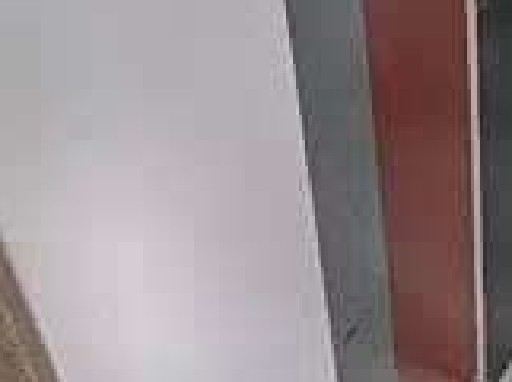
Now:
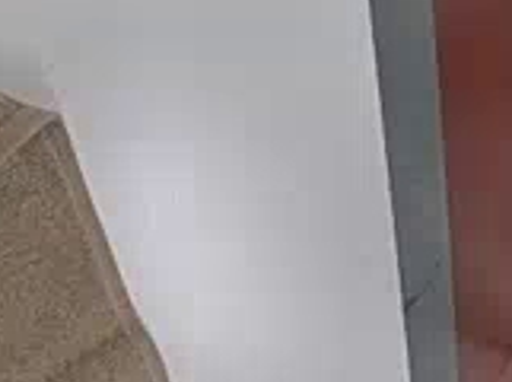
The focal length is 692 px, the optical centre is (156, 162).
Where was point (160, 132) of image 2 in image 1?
[94, 278]
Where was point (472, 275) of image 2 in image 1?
[408, 301]
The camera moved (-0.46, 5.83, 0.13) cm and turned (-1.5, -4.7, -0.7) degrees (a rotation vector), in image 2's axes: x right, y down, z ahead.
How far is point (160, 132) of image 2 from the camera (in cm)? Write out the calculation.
In image 1: (94, 278)
Lens distortion: small
With the camera's turn undone = (94, 278) rotated by (1.5, 4.7, 0.7) degrees = (150, 259)
Disparity in y = 259 − 132 = 127 px
Pixels from centre = 259 − 162 = 97 px
Depth = (focal length × move down − pixels from centre × move ahead) / disparity = (692 × 5.83 − 97 × 0.13) / 127 = (4034.36 − 12.61) / 127 = 4021.75 / 127 = 31.7 cm
